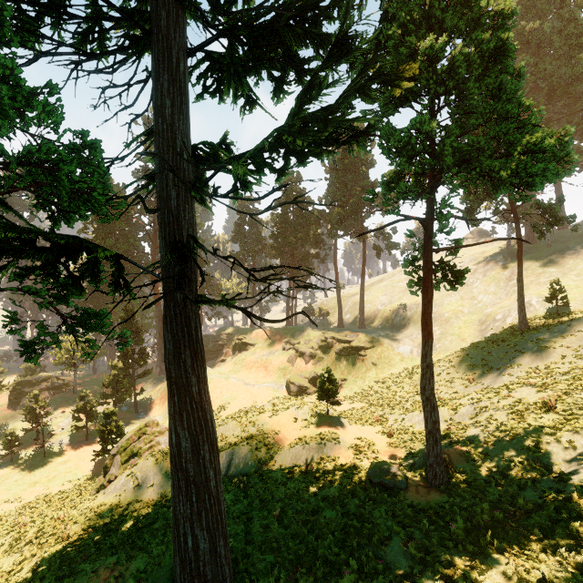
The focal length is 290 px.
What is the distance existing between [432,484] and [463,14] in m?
19.3

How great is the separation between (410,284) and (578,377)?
10.9 metres

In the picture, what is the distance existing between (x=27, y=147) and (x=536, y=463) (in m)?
21.3

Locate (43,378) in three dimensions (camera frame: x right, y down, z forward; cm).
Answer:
(-4263, 1494, 5006)

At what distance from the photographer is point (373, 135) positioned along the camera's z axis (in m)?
12.9

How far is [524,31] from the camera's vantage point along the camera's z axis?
46.8m

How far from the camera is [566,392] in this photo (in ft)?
49.6

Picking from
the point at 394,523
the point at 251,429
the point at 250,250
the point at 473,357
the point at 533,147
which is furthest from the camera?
the point at 250,250

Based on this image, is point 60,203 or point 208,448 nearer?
point 208,448

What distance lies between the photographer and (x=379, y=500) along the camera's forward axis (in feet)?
40.4

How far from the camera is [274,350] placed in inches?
1924

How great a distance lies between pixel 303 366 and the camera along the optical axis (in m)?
44.6

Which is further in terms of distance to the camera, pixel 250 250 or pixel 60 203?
pixel 250 250

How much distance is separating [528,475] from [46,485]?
38.0 meters

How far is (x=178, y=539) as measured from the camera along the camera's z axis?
990 cm

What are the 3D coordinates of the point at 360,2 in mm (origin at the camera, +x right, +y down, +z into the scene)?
(3432, -14433, 14547)

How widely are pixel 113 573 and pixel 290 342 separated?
37.3 meters

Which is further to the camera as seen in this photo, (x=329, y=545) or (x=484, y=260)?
(x=484, y=260)

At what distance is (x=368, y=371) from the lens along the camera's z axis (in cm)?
3906

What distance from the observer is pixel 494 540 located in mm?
8766

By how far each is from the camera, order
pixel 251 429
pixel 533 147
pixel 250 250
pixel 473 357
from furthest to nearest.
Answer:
pixel 250 250 → pixel 473 357 → pixel 251 429 → pixel 533 147

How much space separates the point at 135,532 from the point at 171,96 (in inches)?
817

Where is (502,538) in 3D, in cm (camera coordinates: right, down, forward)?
(626, 734, 865)
